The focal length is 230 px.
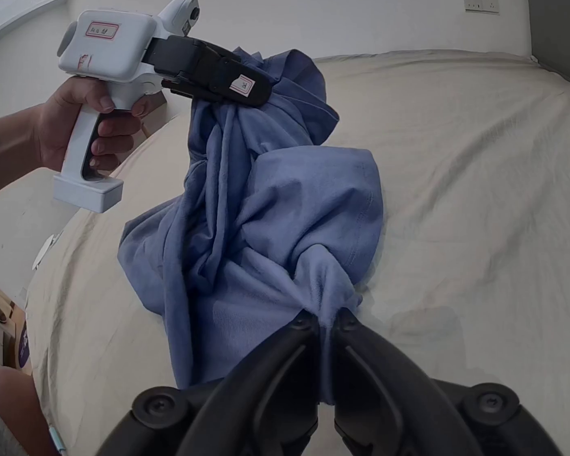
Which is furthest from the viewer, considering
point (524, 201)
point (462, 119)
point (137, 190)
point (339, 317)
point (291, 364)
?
point (137, 190)

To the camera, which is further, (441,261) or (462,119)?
(462,119)

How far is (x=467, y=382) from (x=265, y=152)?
0.22m

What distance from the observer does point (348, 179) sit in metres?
0.14

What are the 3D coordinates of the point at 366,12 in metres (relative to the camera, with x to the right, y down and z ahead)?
(0.311, -0.943, 0.666)

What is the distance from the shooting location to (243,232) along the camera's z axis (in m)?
0.17

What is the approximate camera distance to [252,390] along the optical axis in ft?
0.19

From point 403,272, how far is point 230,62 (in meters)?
0.22

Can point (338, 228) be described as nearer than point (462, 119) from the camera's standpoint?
Yes

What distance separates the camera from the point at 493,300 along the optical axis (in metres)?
0.10

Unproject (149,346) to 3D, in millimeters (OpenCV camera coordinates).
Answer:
(-135, 114, 186)

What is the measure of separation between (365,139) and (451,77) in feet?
1.26

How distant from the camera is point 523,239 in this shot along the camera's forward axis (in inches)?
4.47

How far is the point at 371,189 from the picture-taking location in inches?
5.67

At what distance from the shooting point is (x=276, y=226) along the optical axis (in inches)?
6.07

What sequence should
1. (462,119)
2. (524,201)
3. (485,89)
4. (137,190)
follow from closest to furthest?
(524,201) → (462,119) → (485,89) → (137,190)

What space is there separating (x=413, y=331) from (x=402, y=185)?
0.14 meters

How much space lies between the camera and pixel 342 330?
85 millimetres

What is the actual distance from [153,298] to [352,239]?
0.17 meters

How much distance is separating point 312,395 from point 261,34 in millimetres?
1347

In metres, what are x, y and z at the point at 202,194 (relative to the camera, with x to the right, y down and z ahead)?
(-0.069, -0.027, 0.184)

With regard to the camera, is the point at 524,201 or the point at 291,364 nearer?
the point at 291,364

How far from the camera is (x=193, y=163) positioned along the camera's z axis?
0.20 metres
